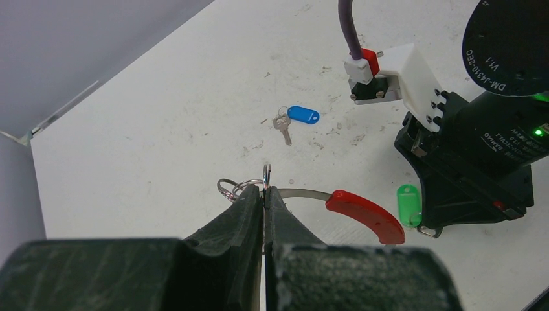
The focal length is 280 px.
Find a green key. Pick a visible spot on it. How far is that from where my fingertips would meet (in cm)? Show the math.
Where the fingertips would meet: pixel (263, 190), depth ≈ 14.9 cm
Green key: pixel (408, 199), depth ≈ 30.9 cm
Forward = object depth - fingertip depth = 30.9 - 14.9 = 16.0 cm
Right of the fingertips ≈ 15.6 cm
Down from the fingertips ≈ 2.8 cm
Total distance = √(forward² + right² + down²) = √(16.0² + 15.6² + 2.8²) = 22.5 cm
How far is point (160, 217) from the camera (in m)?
0.403
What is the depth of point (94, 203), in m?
0.455
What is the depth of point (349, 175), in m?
0.345
